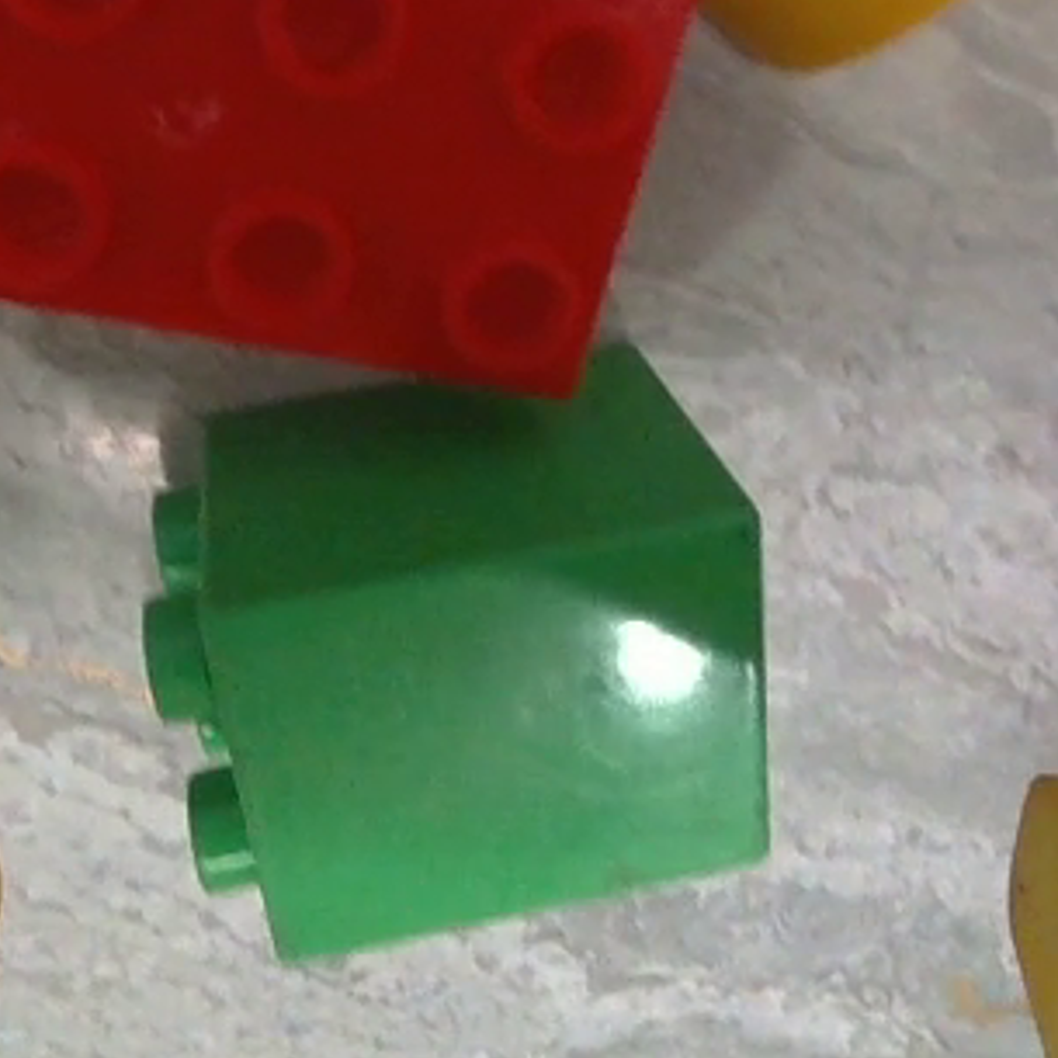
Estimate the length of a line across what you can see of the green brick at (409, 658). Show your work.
True size: about 4.2 cm
Edge pixels: (159, 708), (761, 588)
Size in pixels = sqrt((761 - 159)^2 + (708 - 588)^2) = 614 px
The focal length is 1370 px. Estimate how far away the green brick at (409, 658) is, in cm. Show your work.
Distance from the camera = focal length * true size / size in pixels = 1370 * 4.2 / 614 = 9.4 cm
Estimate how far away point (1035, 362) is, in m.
0.130
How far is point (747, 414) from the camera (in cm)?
12.6
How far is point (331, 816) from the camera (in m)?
0.095
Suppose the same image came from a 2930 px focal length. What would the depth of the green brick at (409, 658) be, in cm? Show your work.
Distance from the camera = focal length * true size / size in pixels = 2930 * 4.2 / 614 = 20.0 cm
